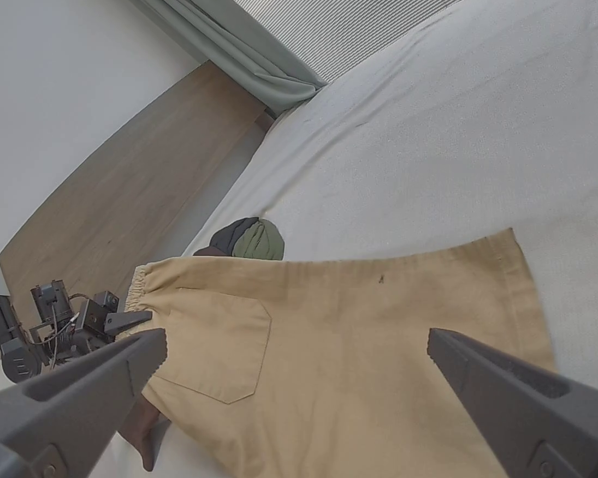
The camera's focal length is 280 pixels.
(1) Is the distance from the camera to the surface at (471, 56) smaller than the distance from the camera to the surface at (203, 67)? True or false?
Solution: true
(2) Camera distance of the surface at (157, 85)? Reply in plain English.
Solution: The camera is separated from the surface at (157, 85) by 105.0 centimetres.
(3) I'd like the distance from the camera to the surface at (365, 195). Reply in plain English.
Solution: The z-distance from the camera to the surface at (365, 195) is 42.1 centimetres.
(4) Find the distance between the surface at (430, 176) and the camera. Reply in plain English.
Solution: Relative to the camera, the surface at (430, 176) sits at a depth of 34.0 centimetres.
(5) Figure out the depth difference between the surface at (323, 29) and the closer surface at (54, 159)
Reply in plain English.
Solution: Taking the surface at (54, 159) as the reference, the surface at (323, 29) is farther away by 24.2 centimetres.
